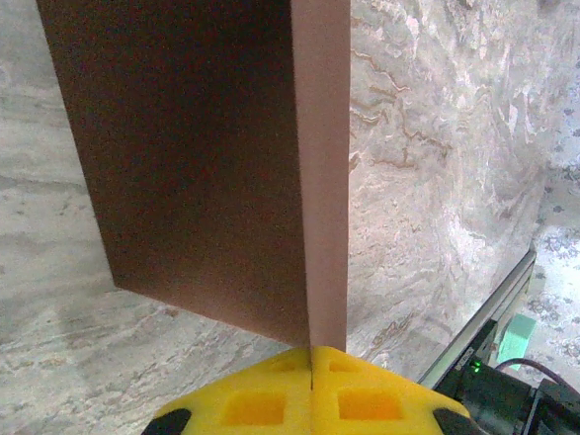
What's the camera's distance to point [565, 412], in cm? Close to 31.5 cm.
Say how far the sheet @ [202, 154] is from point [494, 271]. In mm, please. About 429 mm apart.
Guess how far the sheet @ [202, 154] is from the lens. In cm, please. Its depth is about 6.8 cm.
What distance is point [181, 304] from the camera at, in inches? About 3.5 in from the camera.
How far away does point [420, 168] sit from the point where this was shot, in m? Roughly 0.212 m.
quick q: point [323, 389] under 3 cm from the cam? no
